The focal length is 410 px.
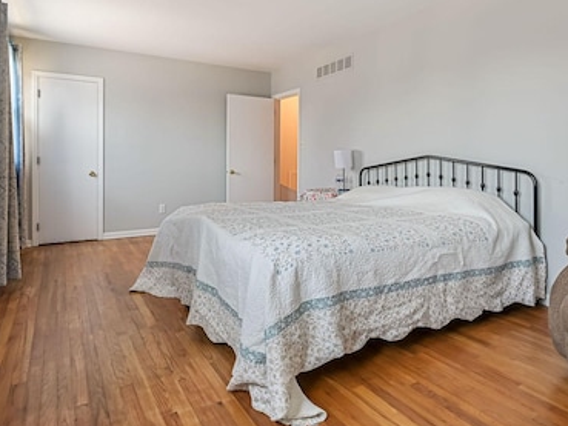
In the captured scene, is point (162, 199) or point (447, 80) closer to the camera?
point (447, 80)

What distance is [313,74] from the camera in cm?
530

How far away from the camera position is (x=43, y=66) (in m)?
5.04

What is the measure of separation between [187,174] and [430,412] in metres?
4.85

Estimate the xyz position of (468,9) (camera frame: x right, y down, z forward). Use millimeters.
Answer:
(1546, -1701, 3117)

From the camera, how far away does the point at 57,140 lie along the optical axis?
205 inches

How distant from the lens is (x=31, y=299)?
3.30 metres

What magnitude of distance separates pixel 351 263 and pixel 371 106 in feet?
8.96

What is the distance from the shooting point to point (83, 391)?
2.04 metres

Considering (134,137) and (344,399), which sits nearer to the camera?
(344,399)

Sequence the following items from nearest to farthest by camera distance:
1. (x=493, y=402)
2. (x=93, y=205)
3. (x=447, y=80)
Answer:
(x=493, y=402)
(x=447, y=80)
(x=93, y=205)

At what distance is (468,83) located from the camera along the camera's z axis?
318cm

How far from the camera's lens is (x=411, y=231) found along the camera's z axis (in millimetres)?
2372

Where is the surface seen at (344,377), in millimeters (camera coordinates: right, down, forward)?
(308, 793, 2083)

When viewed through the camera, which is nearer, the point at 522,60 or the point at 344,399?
the point at 344,399

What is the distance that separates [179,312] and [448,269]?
5.93 ft

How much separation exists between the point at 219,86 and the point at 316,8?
8.63ft

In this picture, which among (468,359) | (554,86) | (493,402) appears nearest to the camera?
(493,402)

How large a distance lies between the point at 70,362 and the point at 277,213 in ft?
4.66

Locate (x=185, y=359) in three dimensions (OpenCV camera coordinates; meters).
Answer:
(-0.50, 0.75, 2.31)

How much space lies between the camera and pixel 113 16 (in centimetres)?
406

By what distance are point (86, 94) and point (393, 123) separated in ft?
12.5

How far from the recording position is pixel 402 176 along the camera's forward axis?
395 cm
